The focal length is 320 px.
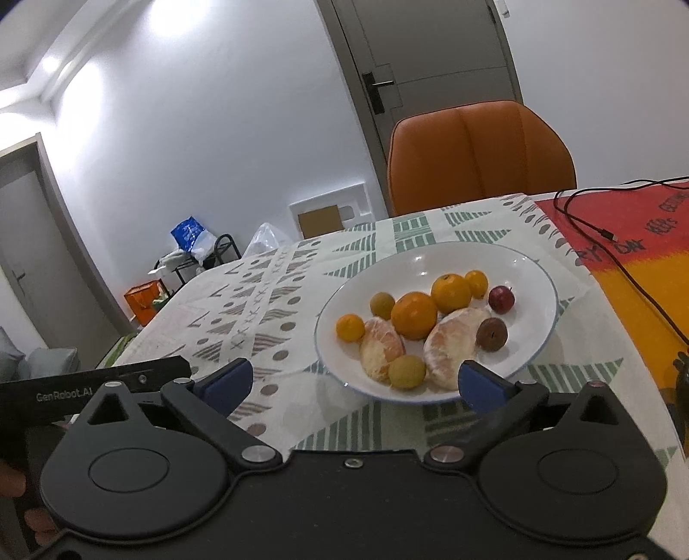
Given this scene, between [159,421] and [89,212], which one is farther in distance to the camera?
[89,212]

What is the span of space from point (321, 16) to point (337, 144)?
74.4cm

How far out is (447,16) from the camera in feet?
3.76

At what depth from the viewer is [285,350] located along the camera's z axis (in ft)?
1.07

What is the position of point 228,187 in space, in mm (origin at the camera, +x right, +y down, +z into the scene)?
(-761, -589, 1792)

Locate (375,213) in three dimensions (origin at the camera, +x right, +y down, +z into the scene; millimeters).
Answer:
(121, -395, 1771)

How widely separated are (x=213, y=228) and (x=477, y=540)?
7.118 feet

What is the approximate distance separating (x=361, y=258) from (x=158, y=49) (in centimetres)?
208.3

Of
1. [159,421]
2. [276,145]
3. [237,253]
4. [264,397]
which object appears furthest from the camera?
[237,253]

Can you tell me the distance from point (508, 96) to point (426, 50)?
480mm

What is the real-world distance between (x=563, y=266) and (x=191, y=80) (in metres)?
2.04

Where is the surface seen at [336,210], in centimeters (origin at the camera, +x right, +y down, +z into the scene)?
(-9.4, -41.3, 175.2)

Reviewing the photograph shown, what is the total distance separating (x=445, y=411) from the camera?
208 mm

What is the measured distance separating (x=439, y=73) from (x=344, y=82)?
490mm

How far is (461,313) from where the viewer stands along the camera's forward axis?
25.9 cm

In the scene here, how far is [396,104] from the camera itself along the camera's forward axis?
1447 mm

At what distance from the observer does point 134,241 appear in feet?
6.81

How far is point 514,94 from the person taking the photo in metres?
1.31

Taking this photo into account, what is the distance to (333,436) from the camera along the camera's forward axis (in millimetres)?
216

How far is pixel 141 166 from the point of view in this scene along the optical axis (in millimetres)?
1750

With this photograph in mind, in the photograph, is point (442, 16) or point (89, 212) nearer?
point (442, 16)

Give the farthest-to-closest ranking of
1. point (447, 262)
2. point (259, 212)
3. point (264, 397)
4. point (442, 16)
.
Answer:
point (259, 212), point (442, 16), point (447, 262), point (264, 397)

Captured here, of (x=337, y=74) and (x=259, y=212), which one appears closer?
(x=337, y=74)
